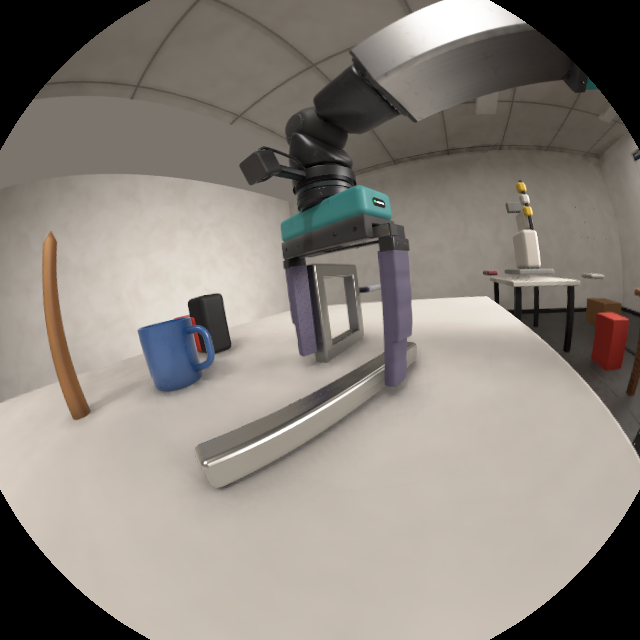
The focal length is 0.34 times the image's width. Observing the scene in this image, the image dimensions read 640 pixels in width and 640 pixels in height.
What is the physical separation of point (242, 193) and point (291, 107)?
99.32 inches

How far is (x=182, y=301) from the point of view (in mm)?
3035

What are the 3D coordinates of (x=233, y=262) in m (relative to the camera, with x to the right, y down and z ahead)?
(-1.667, -1.108, 3.883)

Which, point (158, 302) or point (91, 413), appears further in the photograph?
point (158, 302)

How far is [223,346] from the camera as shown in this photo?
44.2 cm

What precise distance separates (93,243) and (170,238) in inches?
52.12

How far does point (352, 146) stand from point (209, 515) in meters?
4.230

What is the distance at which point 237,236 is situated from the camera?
393.5 cm

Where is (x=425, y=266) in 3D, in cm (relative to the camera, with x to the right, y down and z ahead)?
(203.9, -103.4, 379.6)

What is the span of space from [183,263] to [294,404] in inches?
148.27

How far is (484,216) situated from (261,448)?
4597mm

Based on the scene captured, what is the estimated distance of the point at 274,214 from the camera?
4.781 meters

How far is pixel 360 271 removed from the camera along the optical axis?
4578 mm

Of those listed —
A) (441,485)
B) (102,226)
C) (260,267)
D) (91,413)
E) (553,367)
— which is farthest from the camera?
(260,267)

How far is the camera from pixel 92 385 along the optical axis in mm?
264

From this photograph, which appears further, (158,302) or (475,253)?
(475,253)

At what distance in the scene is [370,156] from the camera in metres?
3.249

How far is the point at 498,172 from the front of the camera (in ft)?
8.024

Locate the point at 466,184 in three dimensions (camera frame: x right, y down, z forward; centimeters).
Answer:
(277.1, -256.3, 290.8)

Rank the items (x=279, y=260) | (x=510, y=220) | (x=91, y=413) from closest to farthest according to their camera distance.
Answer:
(x=91, y=413)
(x=510, y=220)
(x=279, y=260)

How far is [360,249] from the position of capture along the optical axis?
175.67 inches

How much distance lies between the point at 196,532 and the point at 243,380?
0.727 feet
